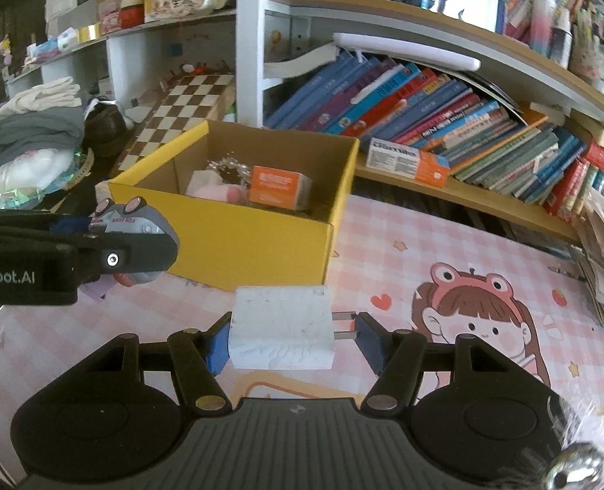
What's the camera depth reading for pixel (503, 282), in cm? Just the number.
Answer: 35.6
What distance separates the white plug adapter at pixel (282, 332) from the camera, in cm? Just the number.
Answer: 12.0
Is the box at pixel (250, 238) farther from the camera than the cartoon girl at pixel (481, 312)? Reply YES or NO.
Answer: NO
What's the depth to the truck at pixel (129, 219), in cm? Just the number.
Answer: 13.0
closer to camera: pixel (219, 124) or the orange carton at pixel (280, 186)?
Answer: orange carton at pixel (280, 186)
